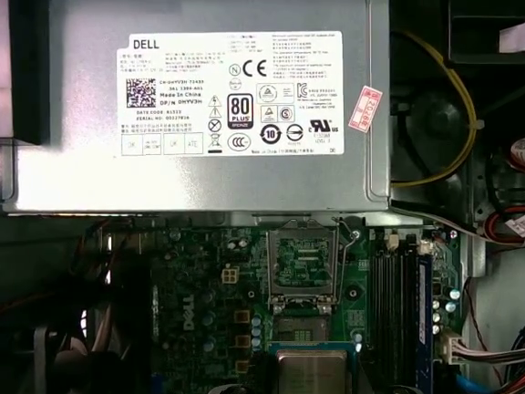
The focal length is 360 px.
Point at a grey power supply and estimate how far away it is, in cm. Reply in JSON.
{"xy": [196, 109], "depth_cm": 12.3}
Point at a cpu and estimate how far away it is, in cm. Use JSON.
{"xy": [312, 388], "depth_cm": 15.1}
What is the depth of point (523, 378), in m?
0.22
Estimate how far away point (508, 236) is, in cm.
24.5
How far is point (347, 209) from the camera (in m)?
0.12
